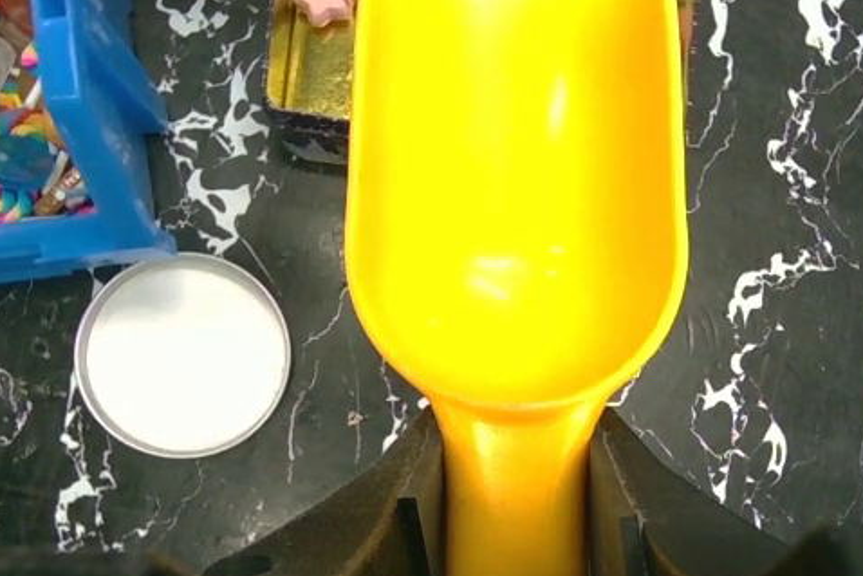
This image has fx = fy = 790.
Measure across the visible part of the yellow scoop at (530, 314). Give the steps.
Physical span: about 5.2 cm
Opposite edges: (356, 314), (676, 314)
Span in the image = 676 - 356 = 320 px
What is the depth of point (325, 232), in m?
0.348
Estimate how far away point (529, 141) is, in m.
0.154
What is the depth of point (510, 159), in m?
0.153
